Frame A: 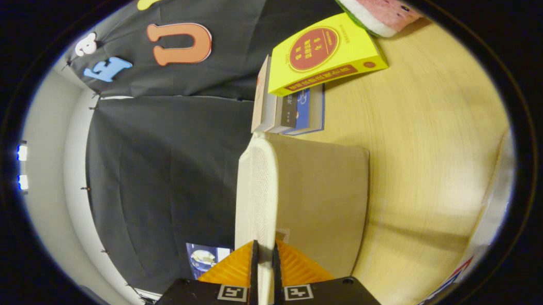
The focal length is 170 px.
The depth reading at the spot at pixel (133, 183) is 77 centimetres.
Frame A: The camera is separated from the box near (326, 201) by 17 centimetres.
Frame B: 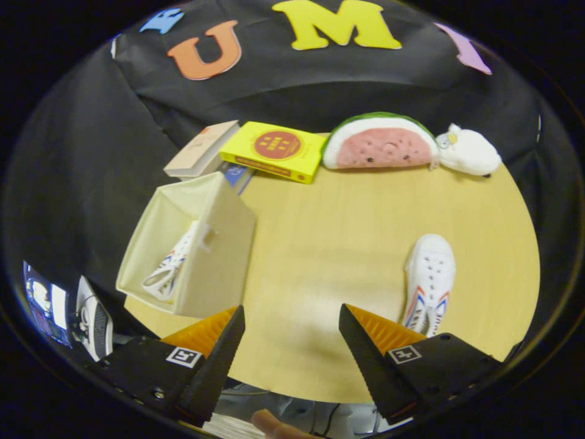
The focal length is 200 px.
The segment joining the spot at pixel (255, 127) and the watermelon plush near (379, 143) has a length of 36 centimetres.
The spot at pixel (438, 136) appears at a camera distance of 38 centimetres.
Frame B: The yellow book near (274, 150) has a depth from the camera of 47 centimetres.
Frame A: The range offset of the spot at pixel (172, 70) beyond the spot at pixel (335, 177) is 44 centimetres.
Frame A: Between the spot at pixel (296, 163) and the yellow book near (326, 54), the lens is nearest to the spot at pixel (296, 163).
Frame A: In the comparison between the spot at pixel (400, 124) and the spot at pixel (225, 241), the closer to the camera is the spot at pixel (400, 124).
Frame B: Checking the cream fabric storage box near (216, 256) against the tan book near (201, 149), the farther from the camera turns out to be the tan book.
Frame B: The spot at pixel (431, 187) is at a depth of 38 centimetres.
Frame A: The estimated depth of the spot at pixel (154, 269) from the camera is 76 centimetres.
